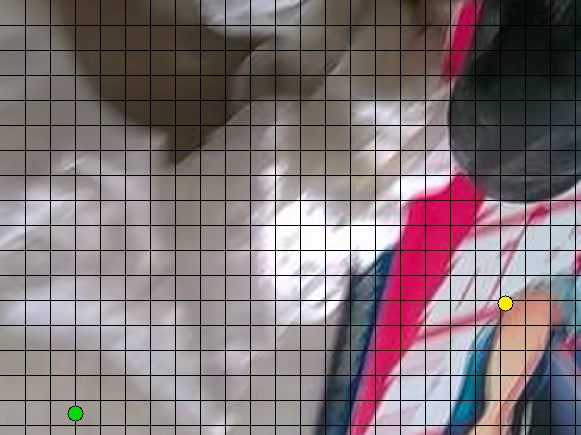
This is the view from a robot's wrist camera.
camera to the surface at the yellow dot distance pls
176mm
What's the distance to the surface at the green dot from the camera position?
173mm
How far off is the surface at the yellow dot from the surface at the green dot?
94mm
